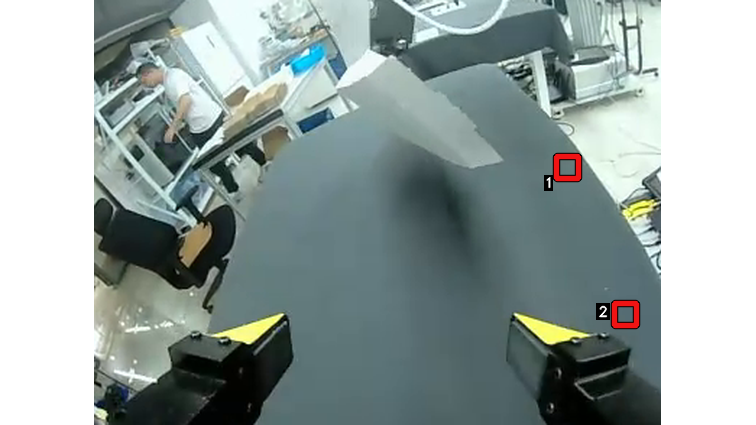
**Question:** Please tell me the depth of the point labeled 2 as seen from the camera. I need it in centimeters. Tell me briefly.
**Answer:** 21.7 cm, roughly.

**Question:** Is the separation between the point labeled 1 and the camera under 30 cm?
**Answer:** nope

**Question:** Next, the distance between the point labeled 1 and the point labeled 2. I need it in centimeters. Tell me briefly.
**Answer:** About 23.4 cm.

